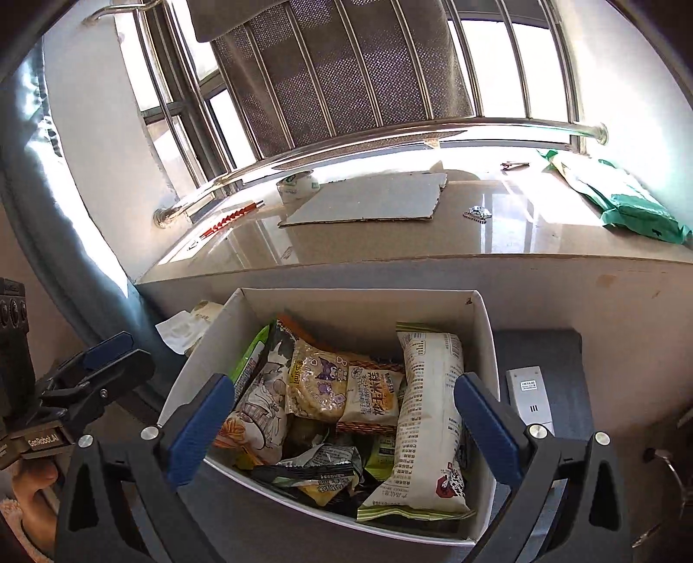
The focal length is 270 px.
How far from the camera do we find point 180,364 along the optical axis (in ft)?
1.98

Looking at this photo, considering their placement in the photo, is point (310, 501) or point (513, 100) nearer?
point (310, 501)

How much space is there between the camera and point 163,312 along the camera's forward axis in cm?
56.6

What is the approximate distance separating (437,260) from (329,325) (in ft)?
0.48

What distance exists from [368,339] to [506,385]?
17.5 cm

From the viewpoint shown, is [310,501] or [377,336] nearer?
[310,501]

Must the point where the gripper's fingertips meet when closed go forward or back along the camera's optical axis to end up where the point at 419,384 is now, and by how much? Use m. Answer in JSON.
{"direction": "forward", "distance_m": 0.060}

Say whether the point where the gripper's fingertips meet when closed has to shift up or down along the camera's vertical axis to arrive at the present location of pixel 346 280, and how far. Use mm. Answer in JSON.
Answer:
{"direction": "up", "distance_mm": 60}

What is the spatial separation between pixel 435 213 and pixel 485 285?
5.14 inches

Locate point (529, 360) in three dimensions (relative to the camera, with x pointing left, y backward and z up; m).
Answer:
(-0.231, -0.262, -0.076)

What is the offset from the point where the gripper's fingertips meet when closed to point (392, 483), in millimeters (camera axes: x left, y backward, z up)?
(-31, -6, -78)

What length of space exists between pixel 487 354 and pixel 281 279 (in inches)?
10.76

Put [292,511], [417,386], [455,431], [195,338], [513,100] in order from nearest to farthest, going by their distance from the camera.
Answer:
[455,431], [417,386], [292,511], [195,338], [513,100]

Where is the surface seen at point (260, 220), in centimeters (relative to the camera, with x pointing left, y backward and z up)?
(17.2, -53.1, 16.7)

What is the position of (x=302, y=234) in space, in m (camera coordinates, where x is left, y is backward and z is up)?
(0.062, -0.409, 0.102)

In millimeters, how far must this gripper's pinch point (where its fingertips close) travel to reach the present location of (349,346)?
205

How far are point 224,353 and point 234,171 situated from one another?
0.69 m

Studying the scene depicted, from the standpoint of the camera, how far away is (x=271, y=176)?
34.01 inches

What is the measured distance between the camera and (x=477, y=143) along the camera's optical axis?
584 millimetres

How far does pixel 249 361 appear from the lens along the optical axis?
26.9 centimetres

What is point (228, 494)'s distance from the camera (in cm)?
23.4

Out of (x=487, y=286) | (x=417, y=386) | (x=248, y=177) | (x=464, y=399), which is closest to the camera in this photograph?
(x=464, y=399)

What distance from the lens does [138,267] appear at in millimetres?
561

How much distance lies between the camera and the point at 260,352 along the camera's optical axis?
28.1 cm

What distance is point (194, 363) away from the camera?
25.7 centimetres

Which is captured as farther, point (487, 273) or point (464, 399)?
point (487, 273)

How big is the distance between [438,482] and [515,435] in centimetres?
9.5
